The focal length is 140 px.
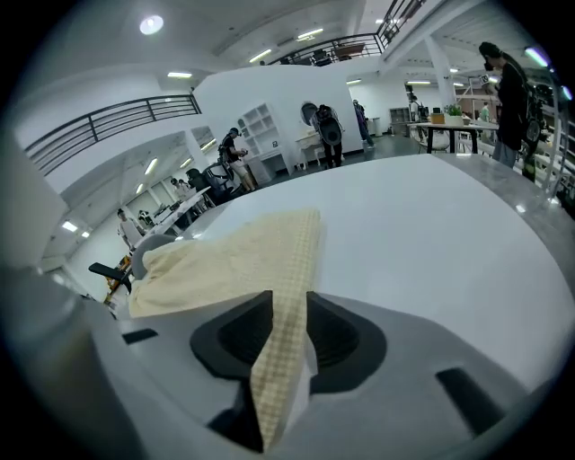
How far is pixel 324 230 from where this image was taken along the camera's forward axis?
205 mm

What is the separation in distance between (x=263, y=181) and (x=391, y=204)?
12.326ft

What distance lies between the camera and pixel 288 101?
2600 mm

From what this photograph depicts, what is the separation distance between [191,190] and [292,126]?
2.78 m

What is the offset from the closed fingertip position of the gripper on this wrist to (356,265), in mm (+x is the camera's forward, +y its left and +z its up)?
(33, -81, 8)

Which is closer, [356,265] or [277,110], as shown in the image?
[356,265]

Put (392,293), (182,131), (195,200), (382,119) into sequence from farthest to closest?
(382,119)
(182,131)
(195,200)
(392,293)

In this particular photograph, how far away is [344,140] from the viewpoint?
2927mm

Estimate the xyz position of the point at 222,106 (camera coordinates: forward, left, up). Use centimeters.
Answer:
(286.6, 190.9, 335.5)

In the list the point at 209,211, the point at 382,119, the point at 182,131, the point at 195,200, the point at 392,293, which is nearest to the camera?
the point at 392,293

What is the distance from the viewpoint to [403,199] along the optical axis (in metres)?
0.19

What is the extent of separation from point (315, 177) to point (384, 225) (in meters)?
0.28

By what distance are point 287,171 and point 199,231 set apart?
3777 millimetres

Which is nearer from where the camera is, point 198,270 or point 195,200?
point 198,270

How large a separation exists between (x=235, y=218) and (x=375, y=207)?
13.67 inches

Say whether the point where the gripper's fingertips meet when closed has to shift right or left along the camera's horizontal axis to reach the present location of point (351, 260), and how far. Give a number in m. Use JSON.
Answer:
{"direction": "right", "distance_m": 0.079}

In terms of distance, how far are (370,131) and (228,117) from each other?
483.6cm

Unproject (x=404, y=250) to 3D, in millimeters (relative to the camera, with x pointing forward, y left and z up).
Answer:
(125, -130, -29)

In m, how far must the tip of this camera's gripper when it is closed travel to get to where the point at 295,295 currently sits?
0.02

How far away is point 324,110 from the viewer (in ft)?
5.92

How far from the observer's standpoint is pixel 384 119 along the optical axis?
3.63 metres

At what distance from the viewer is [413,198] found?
0.18m

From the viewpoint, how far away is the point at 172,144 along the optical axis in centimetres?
326.4

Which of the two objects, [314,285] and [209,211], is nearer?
[314,285]

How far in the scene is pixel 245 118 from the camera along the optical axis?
2915 millimetres

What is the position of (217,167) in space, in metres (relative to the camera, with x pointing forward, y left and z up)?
(2.985, 1.782, 1.422)

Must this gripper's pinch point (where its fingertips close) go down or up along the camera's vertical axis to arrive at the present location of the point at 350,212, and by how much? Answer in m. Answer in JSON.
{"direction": "up", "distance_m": 0.074}
